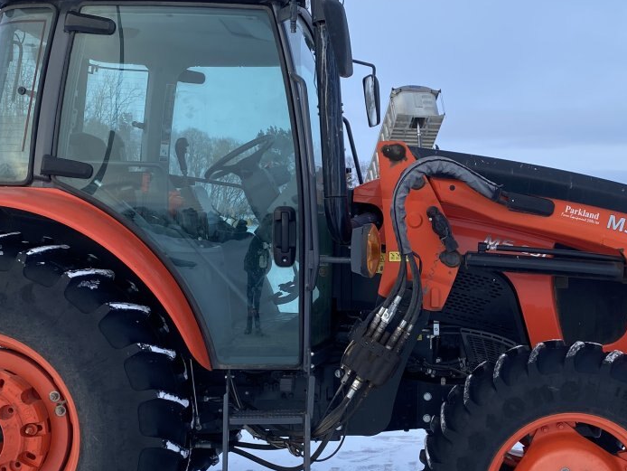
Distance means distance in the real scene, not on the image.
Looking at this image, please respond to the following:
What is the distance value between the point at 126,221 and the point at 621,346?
1814 mm

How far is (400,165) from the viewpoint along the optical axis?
2.86m

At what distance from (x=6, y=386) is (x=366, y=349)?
1210 mm

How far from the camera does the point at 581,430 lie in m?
2.74

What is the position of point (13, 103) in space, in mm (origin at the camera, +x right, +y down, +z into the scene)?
(-1068, -466, 3067)

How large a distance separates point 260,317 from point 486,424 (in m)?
0.89

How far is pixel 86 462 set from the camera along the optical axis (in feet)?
8.84

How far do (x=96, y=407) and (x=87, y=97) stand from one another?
43.0 inches

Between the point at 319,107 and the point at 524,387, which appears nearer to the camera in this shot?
the point at 524,387

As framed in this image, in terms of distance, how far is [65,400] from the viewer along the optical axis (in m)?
2.78

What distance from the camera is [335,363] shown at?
3.16 metres

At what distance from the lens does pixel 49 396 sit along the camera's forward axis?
280 centimetres

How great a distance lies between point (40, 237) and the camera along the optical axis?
303 centimetres

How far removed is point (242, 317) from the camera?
2.97 m

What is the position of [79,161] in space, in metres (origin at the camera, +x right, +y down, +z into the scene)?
(-0.82, -0.26, 2.99)

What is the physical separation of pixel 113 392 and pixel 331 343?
0.92 metres

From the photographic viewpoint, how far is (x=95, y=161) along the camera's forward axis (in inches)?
118

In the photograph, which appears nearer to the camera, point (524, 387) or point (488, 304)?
point (524, 387)

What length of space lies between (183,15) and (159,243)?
796 mm

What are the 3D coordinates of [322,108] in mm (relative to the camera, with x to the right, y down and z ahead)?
(39, -489, 3238)
